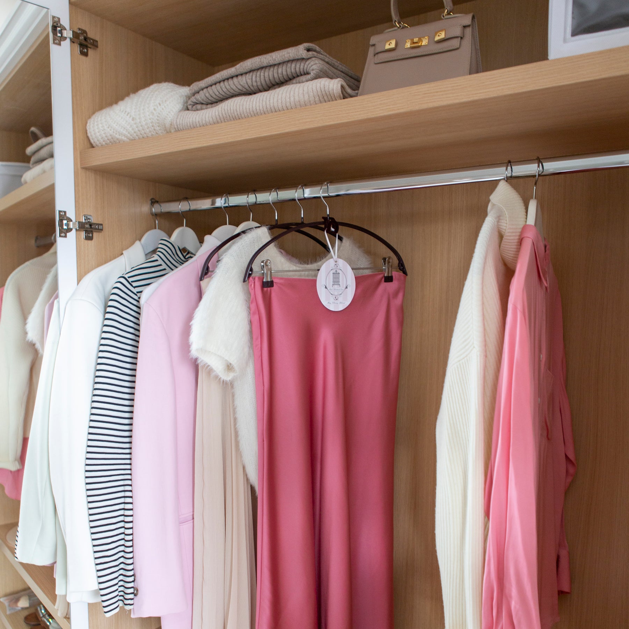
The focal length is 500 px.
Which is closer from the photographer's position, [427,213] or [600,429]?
[600,429]

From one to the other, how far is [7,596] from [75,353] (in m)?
0.66

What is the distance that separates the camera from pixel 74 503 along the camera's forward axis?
98 centimetres

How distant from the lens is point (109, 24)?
119 cm

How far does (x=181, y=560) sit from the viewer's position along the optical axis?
1028 millimetres

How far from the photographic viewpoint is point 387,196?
3.97 ft

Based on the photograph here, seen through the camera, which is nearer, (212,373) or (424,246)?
(212,373)

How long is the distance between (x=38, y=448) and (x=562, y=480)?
3.45 ft

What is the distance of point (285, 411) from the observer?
0.95 metres

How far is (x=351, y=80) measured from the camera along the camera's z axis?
1014mm

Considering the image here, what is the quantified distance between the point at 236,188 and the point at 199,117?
372 mm

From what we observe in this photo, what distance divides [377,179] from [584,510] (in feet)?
2.52

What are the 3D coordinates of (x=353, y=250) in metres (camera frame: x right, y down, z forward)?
(0.09, -0.14, 1.10)

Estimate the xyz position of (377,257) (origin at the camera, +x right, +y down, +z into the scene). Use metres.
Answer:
(0.16, -0.14, 1.23)

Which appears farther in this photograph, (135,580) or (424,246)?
(424,246)

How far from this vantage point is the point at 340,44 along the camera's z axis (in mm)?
1248

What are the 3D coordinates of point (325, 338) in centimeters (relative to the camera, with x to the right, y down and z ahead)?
(2, 5, 97)

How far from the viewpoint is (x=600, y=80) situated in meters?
0.59

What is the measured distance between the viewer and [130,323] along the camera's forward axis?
1.03m

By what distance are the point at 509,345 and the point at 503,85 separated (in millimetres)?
338
